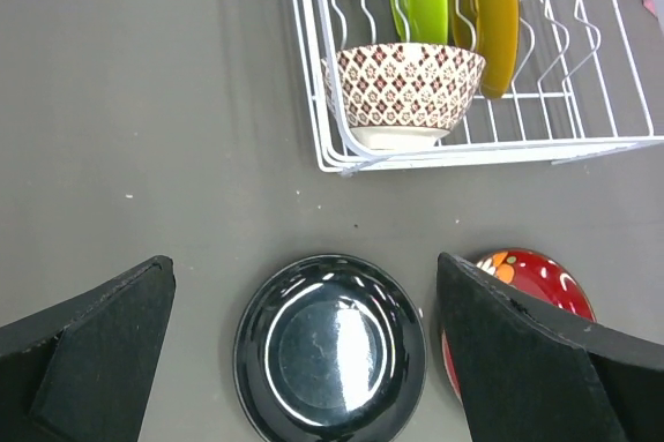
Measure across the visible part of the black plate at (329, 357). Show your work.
Physical size ≈ 14.7 cm
Edge pixels: (234, 360), (425, 360)
Apparent size = 425 − 234 = 191 px
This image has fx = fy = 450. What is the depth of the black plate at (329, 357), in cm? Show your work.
Depth = focal length × physical size ÷ apparent size = 450 × 14.7 ÷ 191 = 34.6 cm
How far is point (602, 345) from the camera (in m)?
0.074
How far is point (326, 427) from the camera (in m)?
0.322
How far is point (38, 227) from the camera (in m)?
0.313
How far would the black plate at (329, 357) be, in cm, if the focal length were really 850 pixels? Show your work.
Depth = focal length × physical size ÷ apparent size = 850 × 14.7 ÷ 191 = 65.4 cm
